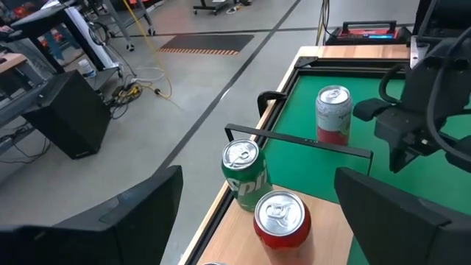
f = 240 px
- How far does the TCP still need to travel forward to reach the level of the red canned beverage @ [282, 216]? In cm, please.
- approx. 11.1 centimetres
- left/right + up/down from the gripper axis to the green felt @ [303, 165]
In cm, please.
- 12.4 centimetres right; 17.2 centimetres down
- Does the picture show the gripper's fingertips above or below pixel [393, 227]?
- above
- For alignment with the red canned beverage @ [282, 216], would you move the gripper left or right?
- right
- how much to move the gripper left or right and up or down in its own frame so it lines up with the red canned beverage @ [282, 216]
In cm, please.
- 3.7 centimetres right; 11.2 centimetres down
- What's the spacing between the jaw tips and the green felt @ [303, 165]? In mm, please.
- approx. 402 millimetres
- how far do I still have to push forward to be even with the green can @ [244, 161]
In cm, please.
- approx. 18.9 centimetres
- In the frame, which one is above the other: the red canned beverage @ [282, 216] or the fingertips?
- the fingertips
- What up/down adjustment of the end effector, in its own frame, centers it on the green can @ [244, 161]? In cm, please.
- 8.6 centimetres down
